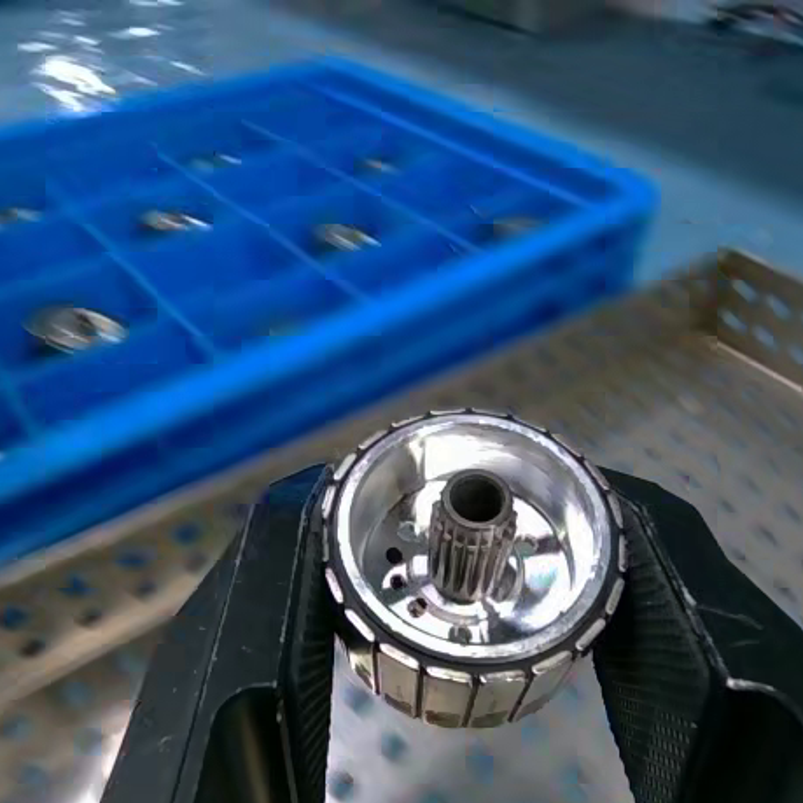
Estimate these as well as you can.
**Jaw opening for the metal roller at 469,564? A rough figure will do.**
Maybe 3 centimeters.

